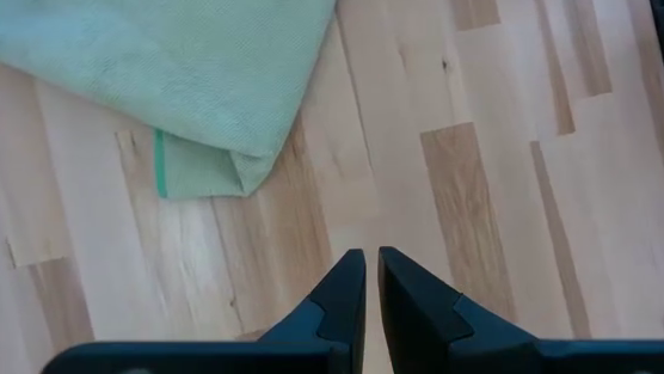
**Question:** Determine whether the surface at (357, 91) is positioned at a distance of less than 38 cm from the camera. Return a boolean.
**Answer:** true

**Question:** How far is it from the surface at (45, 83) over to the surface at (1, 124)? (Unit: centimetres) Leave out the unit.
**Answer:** 4.0

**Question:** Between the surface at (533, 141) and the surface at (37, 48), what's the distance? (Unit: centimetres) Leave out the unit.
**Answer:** 37.5

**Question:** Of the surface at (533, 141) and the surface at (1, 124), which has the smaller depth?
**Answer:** surface at (1, 124)

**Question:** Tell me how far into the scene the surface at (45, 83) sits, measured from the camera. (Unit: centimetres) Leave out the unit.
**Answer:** 26.8

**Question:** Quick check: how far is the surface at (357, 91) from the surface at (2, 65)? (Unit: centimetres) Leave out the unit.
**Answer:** 24.7

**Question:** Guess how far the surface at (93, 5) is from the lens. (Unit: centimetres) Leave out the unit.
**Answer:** 27.5

